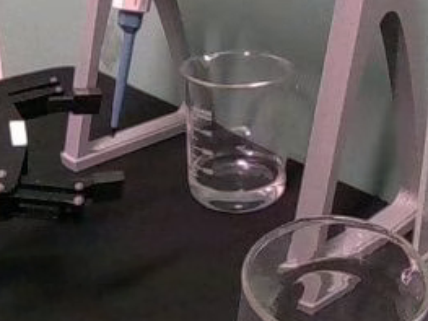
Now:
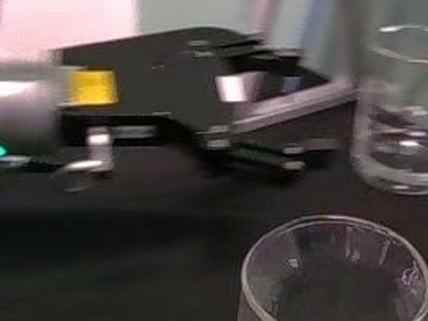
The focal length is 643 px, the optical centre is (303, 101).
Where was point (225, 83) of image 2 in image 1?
[13, 128]
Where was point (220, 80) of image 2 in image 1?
[9, 125]
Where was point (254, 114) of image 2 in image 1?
[92, 151]
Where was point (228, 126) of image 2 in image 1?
[9, 170]
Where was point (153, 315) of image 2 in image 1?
out of view
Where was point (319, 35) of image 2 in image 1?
[163, 66]
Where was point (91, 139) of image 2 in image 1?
out of view
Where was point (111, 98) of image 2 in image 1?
out of view
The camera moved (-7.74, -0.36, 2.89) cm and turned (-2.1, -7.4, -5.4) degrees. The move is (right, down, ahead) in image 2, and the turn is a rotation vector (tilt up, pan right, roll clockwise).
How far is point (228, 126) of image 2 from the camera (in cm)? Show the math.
Same point in image 1: (9, 170)
Lens distortion: small
With the camera's turn undone = (9, 170) rotated by (2.1, 7.4, 5.4) degrees = (101, 121)
Disparity in x = 101 - 228 = -127 px
Pixels from centre = 101 - 303 = -202 px
Depth = (focal length * move right - pixels from centre * move ahead) / disparity = (643 * (-7.74) - (-202) * 2.89) / (-127) = (-4976.82 - (-583.78)) / (-127) = -4393.04 / (-127) = 34.6 cm
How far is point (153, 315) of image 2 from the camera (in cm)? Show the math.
Same point in image 1: out of view, so can't triangulate
Depth by eye ≈ 37.2 cm
